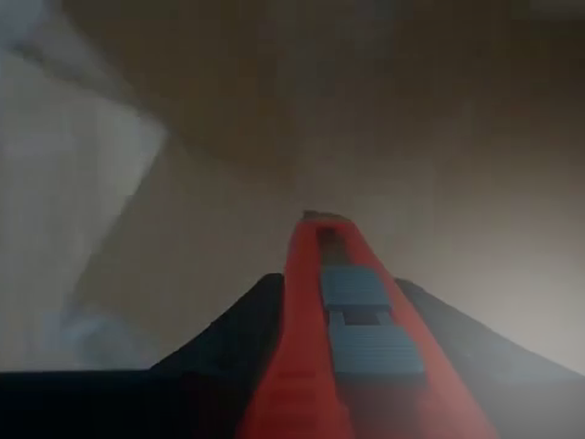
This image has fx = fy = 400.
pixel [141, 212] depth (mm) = 268
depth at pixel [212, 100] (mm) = 292
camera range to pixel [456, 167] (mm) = 299
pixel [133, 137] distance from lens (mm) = 281
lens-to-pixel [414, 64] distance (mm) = 316
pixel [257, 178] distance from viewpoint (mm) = 281
